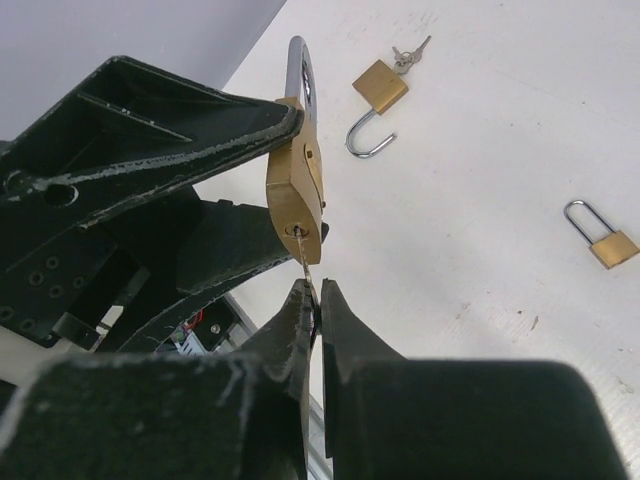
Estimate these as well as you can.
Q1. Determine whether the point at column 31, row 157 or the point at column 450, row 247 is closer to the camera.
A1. point at column 31, row 157

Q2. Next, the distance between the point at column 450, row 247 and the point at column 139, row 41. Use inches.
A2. 23.4

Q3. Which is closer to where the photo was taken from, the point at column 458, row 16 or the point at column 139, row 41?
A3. point at column 458, row 16

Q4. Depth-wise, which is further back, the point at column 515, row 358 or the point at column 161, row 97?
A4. point at column 515, row 358

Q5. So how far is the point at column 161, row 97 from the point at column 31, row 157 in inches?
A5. 2.0

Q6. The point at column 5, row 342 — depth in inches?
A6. 6.0

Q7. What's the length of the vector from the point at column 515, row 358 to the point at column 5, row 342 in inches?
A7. 16.3

